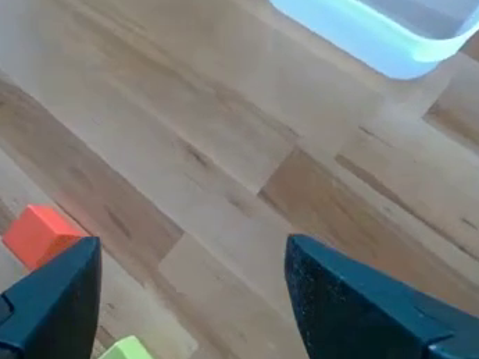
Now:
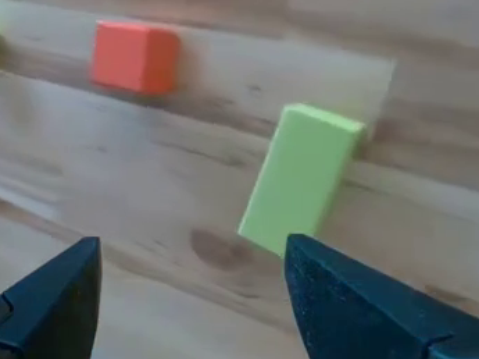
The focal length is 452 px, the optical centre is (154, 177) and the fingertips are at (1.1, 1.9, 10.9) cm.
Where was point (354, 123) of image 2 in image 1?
out of view
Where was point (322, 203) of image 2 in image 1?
out of view
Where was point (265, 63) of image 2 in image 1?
[125, 294]
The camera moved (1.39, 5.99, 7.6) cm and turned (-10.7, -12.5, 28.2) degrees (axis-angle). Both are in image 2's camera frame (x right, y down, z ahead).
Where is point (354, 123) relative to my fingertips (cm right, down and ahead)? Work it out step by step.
Same point in image 1: out of view, so can't triangulate
Depth: about 17.8 cm
Right of the camera = (x - centre x) * depth / focal length = (354 - 154) * 17.8 / 452 = 7.9 cm
Down from the camera = (y - centre y) * depth / focal length = (123 - 177) * 17.8 / 452 = -2.1 cm
From the fingertips = (right, down, depth) - fingertips = (7.9, -2.1, 17.8) - (1.1, 1.9, 10.9) = (6.8, -4.0, 6.9) cm
Between the fingers? no
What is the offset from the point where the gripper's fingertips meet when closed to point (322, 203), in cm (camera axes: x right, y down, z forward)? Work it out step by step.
Same point in image 1: out of view, so can't triangulate
Depth: about 18.4 cm
Right of the camera = (x - centre x) * depth / focal length = (322 - 154) * 18.4 / 452 = 6.8 cm
Down from the camera = (y - centre y) * depth / focal length = (203 - 177) * 18.4 / 452 = 1.1 cm
From the fingertips = (right, down, depth) - fingertips = (6.8, 1.1, 18.4) - (1.1, 1.9, 10.9) = (5.7, -0.8, 7.5) cm
Between the fingers? no
